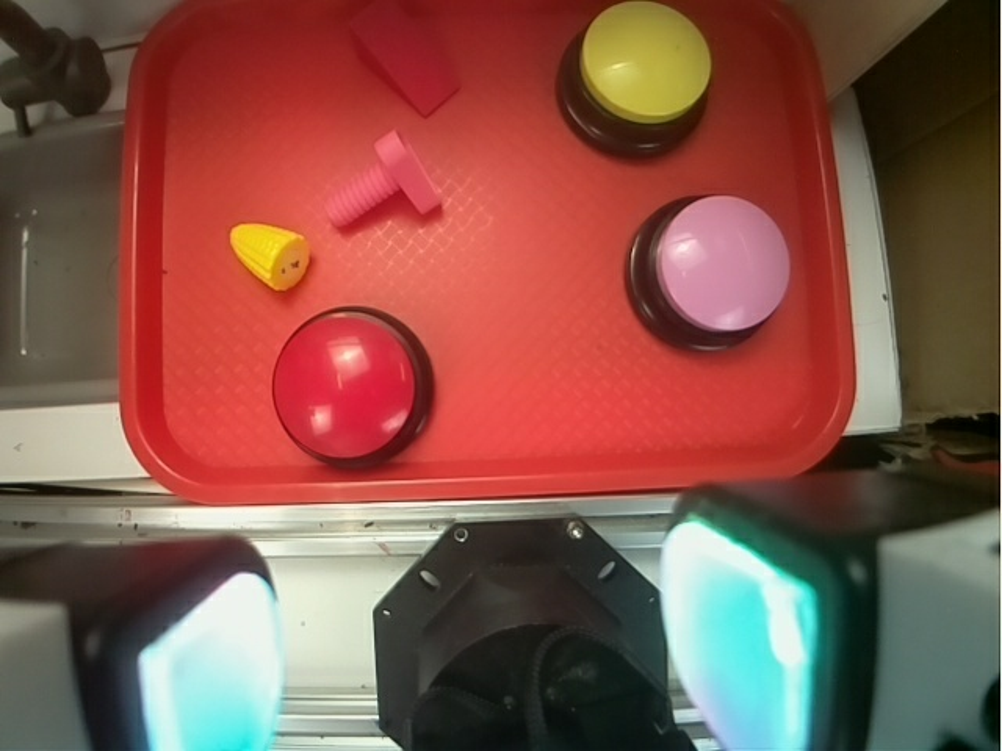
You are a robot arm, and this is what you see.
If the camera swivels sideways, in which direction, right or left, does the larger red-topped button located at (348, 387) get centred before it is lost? left
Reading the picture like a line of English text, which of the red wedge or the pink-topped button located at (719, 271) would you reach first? the red wedge
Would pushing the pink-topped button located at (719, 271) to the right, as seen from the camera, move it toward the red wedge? no
